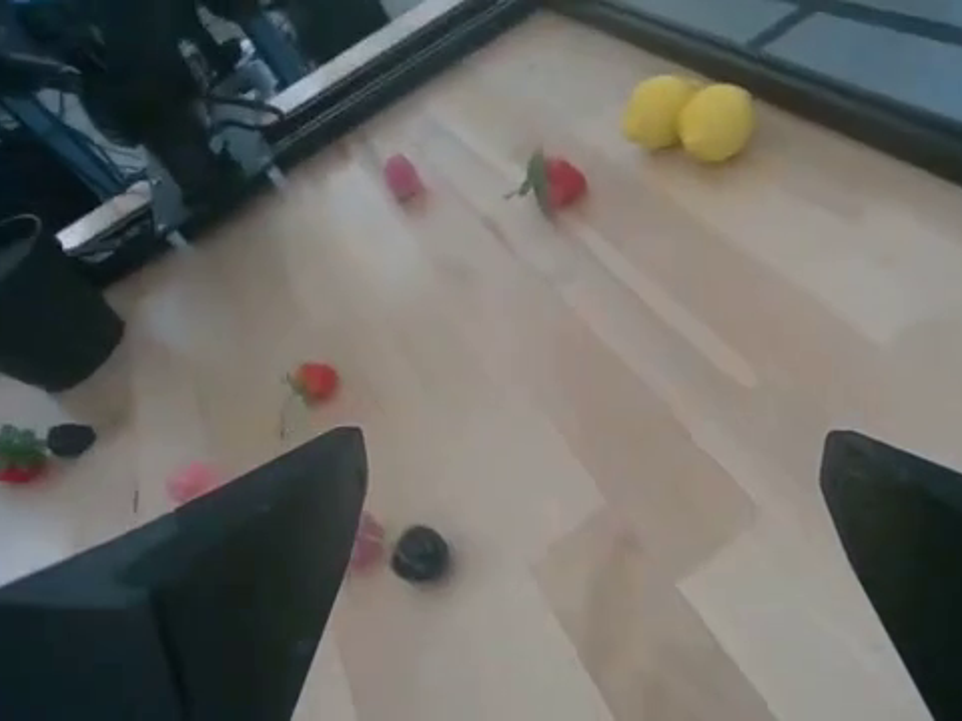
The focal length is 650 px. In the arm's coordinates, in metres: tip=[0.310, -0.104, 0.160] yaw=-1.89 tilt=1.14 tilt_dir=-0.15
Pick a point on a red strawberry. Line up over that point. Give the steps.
Red strawberry: at (554, 179)
Going straight down, the gripper lands at: (739, 719)
Error right in the image ≈ -0.051 m
Error up in the image ≈ 0.316 m
Image right, in the arm's axes = (cos(yaw), sin(yaw)) = (cos(-1.89), sin(-1.89)) = (-0.314, -0.949)
Image up, in the arm's axes = (-sin(yaw), cos(yaw)) = (0.949, -0.314)
Move = error right × image right + error up × image up = -0.051 × (-0.314, -0.949) + 0.316 × (0.949, -0.314) = (0.316, -0.051) m
Goal = tip + move = (0.310, -0.104) + (0.316, -0.051) = (0.626, -0.155) m
Length of the move = √(0.316² + (-0.051)²) = 0.320 m
Lined up before the move (within 0.02 m)? 0.320 ≥ 0.02, so no
